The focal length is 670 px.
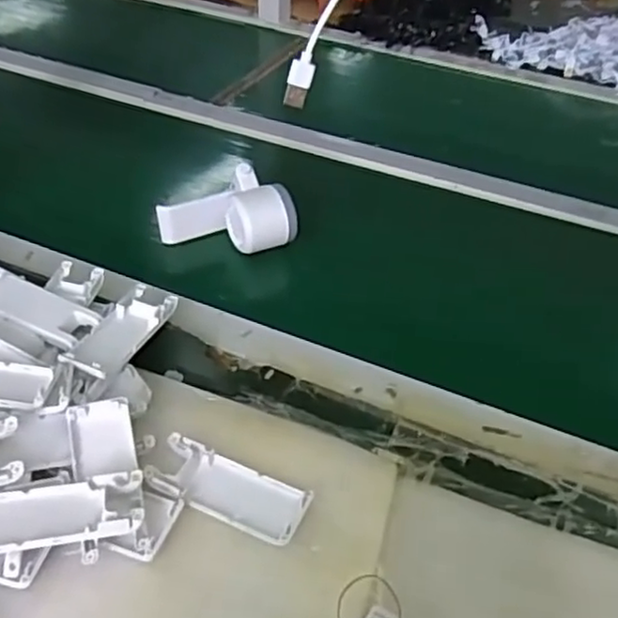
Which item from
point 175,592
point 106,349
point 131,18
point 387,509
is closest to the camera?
point 175,592

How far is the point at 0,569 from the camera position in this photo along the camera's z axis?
0.391m

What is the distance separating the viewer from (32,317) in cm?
52.3

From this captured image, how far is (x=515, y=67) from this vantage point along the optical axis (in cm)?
102.0

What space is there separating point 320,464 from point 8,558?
19.5 centimetres

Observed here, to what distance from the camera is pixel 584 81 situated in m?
0.988

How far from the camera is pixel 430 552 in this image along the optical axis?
41.9cm

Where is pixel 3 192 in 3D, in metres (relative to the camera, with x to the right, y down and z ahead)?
(-0.533, -0.204, 1.180)

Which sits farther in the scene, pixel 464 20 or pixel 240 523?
pixel 464 20

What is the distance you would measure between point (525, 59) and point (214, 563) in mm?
908

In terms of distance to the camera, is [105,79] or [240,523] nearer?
[240,523]

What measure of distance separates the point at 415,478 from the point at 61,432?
9.36 inches

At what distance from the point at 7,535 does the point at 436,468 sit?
0.272m

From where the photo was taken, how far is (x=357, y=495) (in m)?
0.436

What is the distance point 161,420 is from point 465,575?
0.736ft

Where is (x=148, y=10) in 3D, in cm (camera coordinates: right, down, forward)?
(-31.5, -58.7, 132.6)

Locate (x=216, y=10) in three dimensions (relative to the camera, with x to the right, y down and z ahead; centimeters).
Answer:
(-16.5, -53.2, 119.9)

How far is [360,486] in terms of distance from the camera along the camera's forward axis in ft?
1.450

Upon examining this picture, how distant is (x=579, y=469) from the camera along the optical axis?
467 millimetres

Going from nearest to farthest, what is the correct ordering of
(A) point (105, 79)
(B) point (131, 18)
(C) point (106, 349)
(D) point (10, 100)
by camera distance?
(C) point (106, 349)
(A) point (105, 79)
(D) point (10, 100)
(B) point (131, 18)

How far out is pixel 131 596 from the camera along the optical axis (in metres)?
0.387

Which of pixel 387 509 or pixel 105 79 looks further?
pixel 105 79

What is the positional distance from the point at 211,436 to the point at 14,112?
0.889 m
